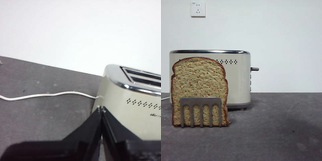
Prompt: Quick sanity check: is the toaster located at <149, 107> closer than 11 centimetres to the end effector tips?
Response: nope

